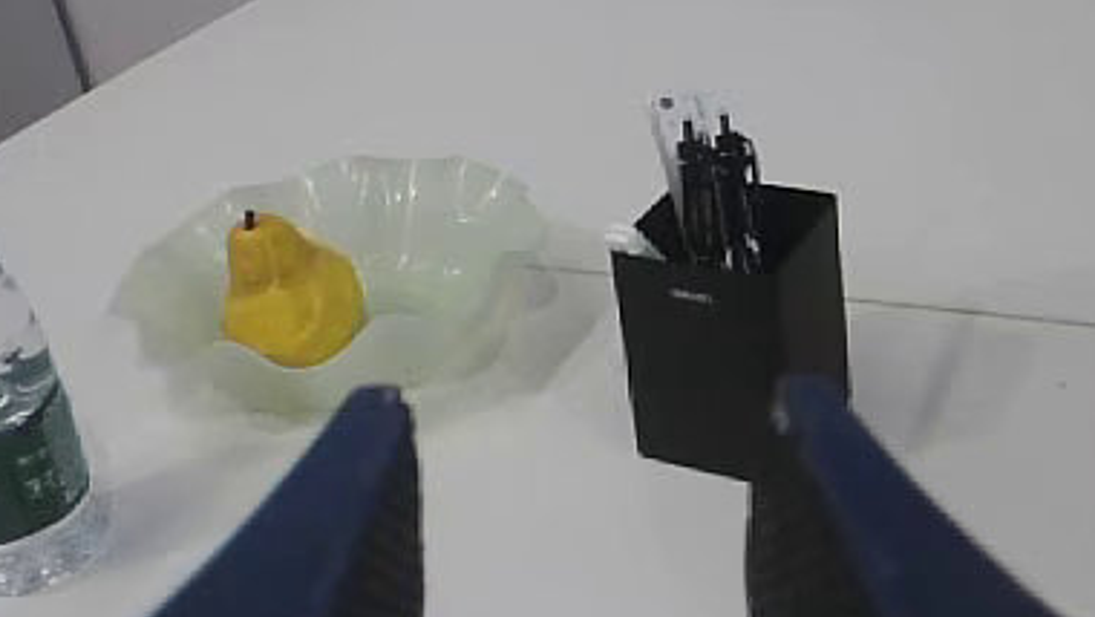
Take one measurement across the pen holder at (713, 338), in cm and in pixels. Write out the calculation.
True size: about 9.4 cm
Opposite edges: (624, 346), (842, 321)
Size in the image = sqrt((842 - 624)^2 + (346 - 321)^2) = 219 px
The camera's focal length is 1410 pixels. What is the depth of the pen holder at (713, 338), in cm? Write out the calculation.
Distance from the camera = focal length * true size / size in the image = 1410 * 9.4 / 219 = 60.5 cm
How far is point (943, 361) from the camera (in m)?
0.649
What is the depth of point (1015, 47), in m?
0.977
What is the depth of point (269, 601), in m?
0.084
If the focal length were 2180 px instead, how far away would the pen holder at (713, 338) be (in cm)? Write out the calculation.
Distance from the camera = focal length * true size / size in the image = 2180 * 9.4 / 219 = 93.6 cm
